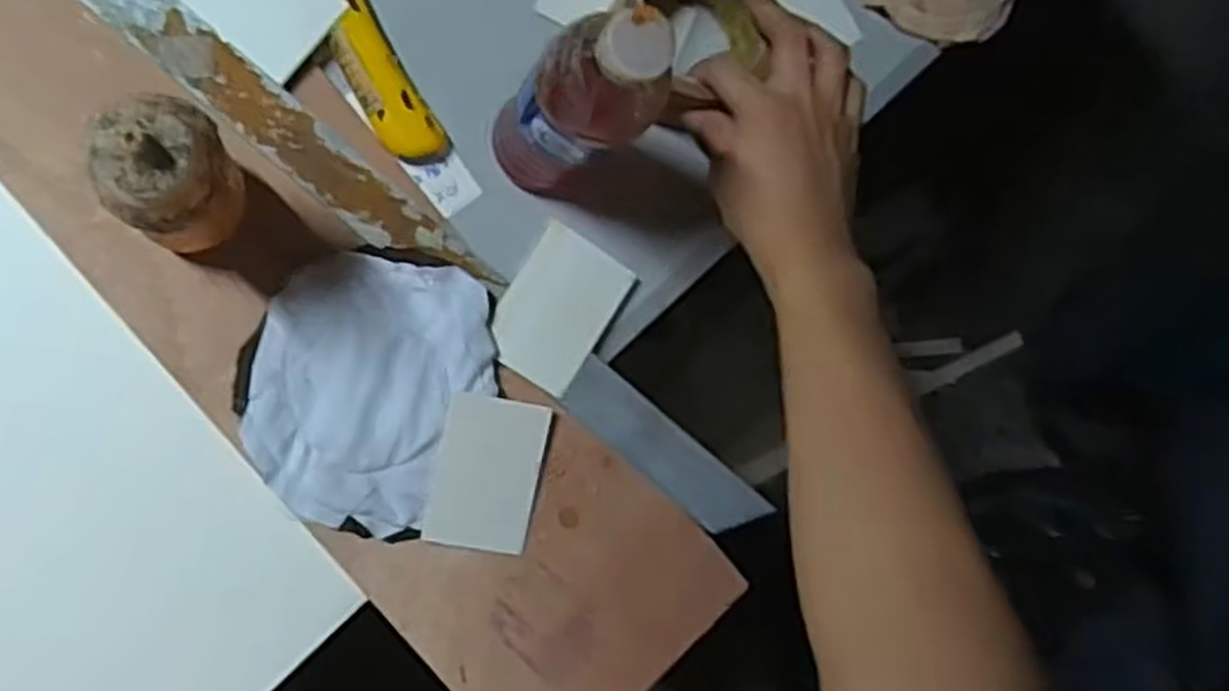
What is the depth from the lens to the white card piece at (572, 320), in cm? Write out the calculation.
Edge pixels: (598, 247), (515, 371)
True size across the view ~ 9.2 cm
Size in pixels = sqrt((598 - 515)**2 + (371 - 247)**2) = 149 px
Focal length ~ 960 px
Depth = focal length * true size / size in pixels = 960 * 9.2 / 149 = 59.3 cm
